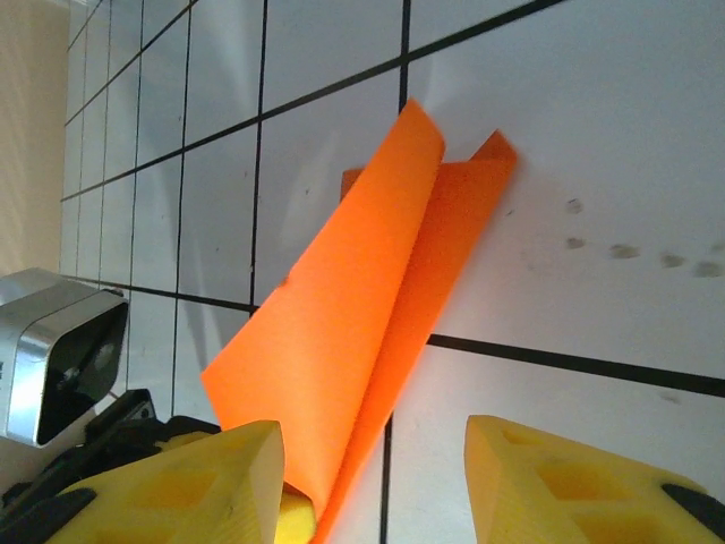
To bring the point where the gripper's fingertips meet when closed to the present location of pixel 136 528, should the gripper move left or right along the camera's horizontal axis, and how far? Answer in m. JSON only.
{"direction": "left", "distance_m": 0.032}

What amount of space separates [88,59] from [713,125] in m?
0.610

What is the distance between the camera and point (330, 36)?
0.636 ft

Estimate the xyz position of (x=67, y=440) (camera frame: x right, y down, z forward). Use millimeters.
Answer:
(-121, 67, 182)

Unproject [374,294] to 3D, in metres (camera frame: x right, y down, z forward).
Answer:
(0.004, 0.005, 0.134)

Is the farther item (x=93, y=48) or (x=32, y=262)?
(x=32, y=262)

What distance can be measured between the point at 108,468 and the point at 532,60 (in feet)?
0.653

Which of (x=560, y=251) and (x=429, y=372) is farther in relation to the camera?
(x=429, y=372)

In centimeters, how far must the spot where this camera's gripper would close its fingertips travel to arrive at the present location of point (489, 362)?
5.6

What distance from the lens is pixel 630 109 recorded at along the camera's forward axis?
0.109m

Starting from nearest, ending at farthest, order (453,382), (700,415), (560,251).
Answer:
(700,415), (560,251), (453,382)

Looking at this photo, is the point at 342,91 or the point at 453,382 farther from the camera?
the point at 342,91

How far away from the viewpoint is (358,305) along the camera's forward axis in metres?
0.133

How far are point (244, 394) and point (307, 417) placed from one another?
0.021m

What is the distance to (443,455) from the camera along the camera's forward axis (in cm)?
14.6

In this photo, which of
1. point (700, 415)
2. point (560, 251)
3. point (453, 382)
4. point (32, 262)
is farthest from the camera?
point (32, 262)

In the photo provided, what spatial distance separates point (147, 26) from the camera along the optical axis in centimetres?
36.6

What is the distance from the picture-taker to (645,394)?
10.5cm

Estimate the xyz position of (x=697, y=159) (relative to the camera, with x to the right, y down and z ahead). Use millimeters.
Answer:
(75, -26, 99)

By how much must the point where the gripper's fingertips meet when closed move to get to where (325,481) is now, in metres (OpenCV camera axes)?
(-0.015, 0.037, 0.063)

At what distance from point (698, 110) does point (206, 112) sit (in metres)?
0.259

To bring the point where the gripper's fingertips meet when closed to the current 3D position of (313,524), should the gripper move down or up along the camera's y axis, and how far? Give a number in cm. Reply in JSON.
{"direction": "down", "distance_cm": 5.7}

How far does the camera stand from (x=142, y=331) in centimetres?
35.6

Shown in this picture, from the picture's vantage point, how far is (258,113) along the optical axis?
9.27 inches

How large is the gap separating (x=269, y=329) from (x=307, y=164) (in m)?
0.100

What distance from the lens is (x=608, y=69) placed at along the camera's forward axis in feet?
0.371

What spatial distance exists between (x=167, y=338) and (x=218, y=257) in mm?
93
